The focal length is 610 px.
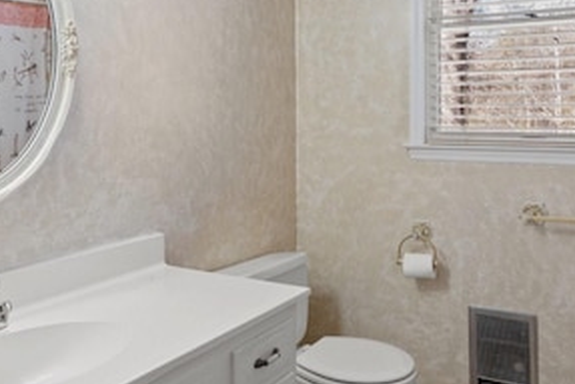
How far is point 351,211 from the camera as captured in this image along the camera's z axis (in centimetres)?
276

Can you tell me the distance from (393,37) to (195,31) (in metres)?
0.91

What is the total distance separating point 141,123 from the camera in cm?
193

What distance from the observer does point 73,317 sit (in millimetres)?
1562

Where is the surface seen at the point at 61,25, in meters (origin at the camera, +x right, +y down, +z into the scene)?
(-0.62, -0.46, 1.61)

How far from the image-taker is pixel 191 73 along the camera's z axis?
212 centimetres

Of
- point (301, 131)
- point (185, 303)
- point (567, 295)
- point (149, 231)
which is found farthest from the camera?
point (301, 131)

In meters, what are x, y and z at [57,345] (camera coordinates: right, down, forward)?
(-0.55, 0.36, 1.50)

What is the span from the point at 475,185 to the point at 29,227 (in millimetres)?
1691

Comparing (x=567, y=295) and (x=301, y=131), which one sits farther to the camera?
(x=301, y=131)

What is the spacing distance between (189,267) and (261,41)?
980mm

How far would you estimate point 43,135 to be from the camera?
5.25 feet

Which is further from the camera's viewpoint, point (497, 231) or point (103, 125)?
point (497, 231)

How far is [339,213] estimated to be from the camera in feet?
9.13

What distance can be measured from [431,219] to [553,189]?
0.49m

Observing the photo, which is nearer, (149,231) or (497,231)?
(149,231)

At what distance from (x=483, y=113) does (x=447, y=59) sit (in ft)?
0.88

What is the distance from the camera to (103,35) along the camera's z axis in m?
1.76

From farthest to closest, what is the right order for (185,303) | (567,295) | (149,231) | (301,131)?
(301,131) > (567,295) > (149,231) > (185,303)

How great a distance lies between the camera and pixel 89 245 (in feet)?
5.82

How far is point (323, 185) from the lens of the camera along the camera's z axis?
2.81 meters

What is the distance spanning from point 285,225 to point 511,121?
3.49 feet

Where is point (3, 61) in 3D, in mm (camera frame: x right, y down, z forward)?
(-721, -335, 1502)
